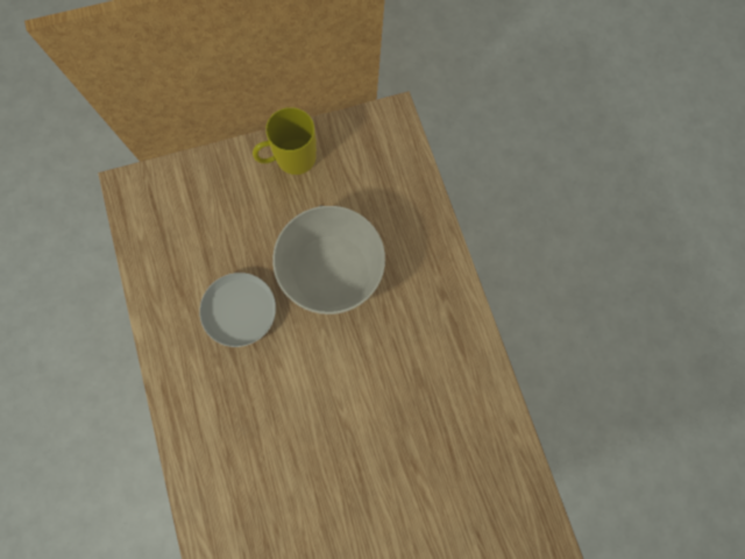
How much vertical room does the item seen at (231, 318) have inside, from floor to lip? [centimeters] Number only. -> 2.1
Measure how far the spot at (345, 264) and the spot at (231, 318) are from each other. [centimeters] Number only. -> 22.4
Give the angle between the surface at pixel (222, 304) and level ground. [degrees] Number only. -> 0
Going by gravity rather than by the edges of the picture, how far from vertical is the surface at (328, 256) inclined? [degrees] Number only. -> 90
